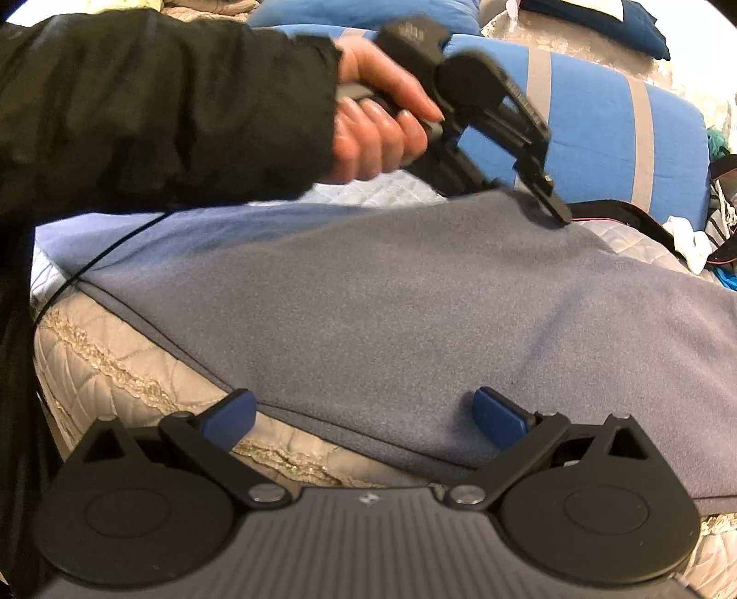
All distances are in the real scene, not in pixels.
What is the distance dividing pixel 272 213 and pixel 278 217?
0.010 metres

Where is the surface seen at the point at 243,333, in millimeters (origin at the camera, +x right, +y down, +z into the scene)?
(-60, 11, 162)

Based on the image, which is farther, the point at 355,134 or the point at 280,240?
the point at 280,240

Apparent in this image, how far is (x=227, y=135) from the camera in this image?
139 mm

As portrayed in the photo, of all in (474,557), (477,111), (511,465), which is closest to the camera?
(474,557)

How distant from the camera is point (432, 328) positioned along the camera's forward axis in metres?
0.157

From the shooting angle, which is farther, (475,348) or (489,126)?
(489,126)

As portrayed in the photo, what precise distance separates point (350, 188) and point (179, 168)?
311 millimetres

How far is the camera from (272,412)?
139 millimetres

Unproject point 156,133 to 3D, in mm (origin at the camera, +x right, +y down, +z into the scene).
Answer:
(-97, -82, 121)

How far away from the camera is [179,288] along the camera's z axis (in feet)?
0.590

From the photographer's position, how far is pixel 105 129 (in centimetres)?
10.3

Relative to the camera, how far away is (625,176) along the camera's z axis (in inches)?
17.08

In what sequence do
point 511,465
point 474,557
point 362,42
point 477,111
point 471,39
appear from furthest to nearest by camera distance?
1. point 471,39
2. point 477,111
3. point 362,42
4. point 511,465
5. point 474,557

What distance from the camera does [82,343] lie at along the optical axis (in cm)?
16.3

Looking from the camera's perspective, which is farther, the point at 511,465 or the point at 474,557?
the point at 511,465

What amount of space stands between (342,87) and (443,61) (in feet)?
0.223

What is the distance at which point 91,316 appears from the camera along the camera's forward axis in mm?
177

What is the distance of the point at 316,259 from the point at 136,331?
11.8 cm

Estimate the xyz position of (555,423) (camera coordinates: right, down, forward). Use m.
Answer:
(0.053, 0.032, 0.082)

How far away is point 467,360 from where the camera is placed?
0.145 metres

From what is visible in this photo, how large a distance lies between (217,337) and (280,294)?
0.135ft

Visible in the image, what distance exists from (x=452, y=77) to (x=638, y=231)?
455 millimetres
